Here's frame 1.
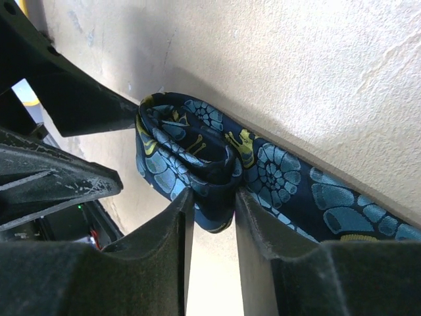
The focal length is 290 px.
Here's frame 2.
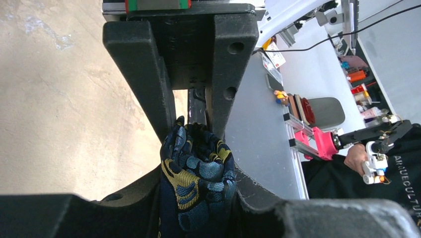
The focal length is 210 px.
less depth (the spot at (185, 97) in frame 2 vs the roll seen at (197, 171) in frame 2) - the roll seen at (197, 171) in frame 2
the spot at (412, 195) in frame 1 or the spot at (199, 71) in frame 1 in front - the spot at (412, 195) in frame 1
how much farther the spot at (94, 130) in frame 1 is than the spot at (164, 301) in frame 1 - 15.7 centimeters
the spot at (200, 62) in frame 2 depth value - 13.4 centimeters
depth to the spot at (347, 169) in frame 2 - 97.2 centimeters
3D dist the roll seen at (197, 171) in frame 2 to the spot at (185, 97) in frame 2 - 39.2 centimeters
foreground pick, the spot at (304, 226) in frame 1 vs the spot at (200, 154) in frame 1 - the spot at (304, 226) in frame 1
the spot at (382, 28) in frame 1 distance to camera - 9.7 centimeters
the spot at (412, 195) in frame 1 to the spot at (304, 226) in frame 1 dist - 4.6 centimeters
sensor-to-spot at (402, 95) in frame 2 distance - 238.5 centimeters
